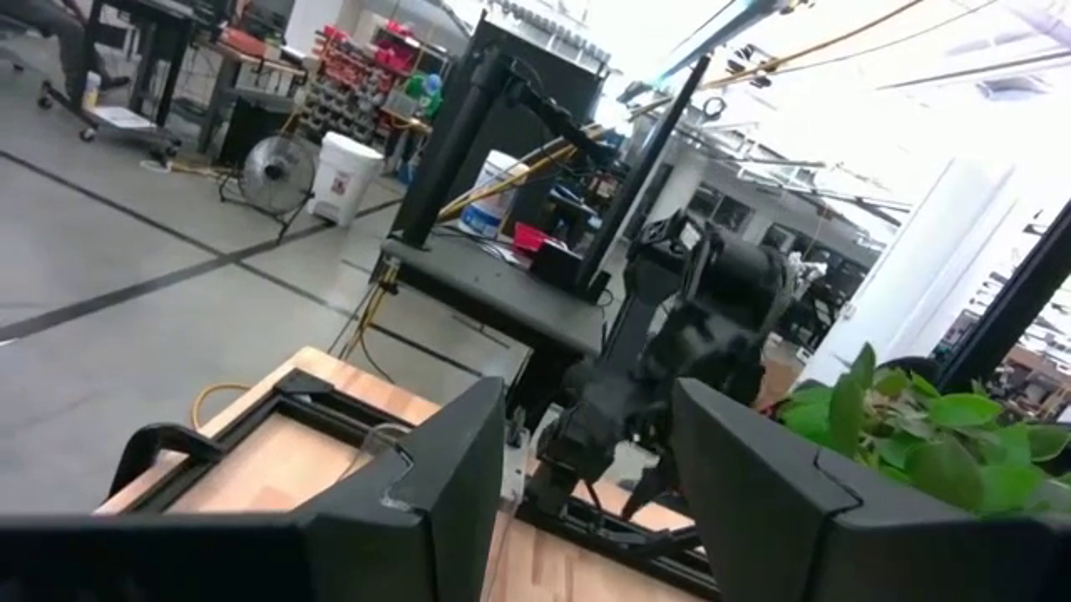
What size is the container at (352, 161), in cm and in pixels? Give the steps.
Real size ~ 55.5 cm
Opposite edges: (324, 216), (357, 143)
Apparent size = sqrt((357 - 324)**2 + (216 - 143)**2) = 80 px
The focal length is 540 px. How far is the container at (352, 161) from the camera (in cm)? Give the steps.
Depth = focal length * real size / apparent size = 540 * 55.5 / 80 = 374.6 cm
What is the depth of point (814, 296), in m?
4.727
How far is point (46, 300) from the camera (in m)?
1.948
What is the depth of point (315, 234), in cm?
365.1
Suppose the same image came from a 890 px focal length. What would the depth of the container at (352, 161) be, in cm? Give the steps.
Depth = focal length * real size / apparent size = 890 * 55.5 / 80 = 617.4 cm
